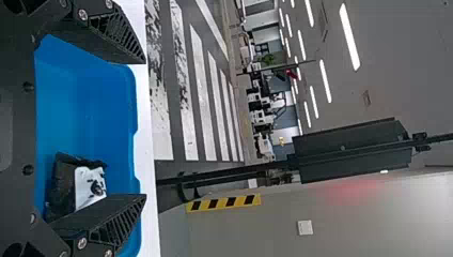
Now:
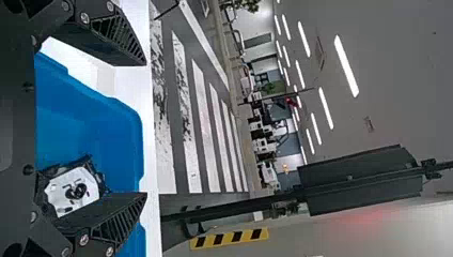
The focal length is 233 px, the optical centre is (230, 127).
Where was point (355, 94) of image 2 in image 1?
[356, 67]
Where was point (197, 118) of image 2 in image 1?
[194, 87]
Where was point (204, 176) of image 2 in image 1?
[201, 144]
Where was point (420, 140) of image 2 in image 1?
[415, 116]
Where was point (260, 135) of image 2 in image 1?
[257, 107]
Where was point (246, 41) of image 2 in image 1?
[247, 7]
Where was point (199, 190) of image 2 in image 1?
[195, 157]
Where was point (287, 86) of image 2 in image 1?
[288, 57]
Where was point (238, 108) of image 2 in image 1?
[237, 78]
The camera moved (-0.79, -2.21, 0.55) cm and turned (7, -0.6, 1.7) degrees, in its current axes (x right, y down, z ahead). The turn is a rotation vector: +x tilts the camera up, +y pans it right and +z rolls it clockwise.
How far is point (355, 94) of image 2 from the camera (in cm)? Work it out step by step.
Same point in image 1: (356, 67)
Lens distortion: small
Corrected for the turn = (356, 67) rotated by (-7, 0.6, -1.7) degrees = (355, 93)
Parallax in y = 93 - 94 = -1 px, too small to triangulate
Estimated depth ≈ 430.2 cm
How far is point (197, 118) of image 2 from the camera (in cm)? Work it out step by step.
Same point in image 1: (194, 87)
Lens distortion: small
Corrected for the turn = (194, 87) rotated by (-7, 0.6, -1.7) degrees = (196, 117)
Parallax in x = 196 - 197 = -1 px, too small to triangulate
Estimated depth ≈ 354.9 cm
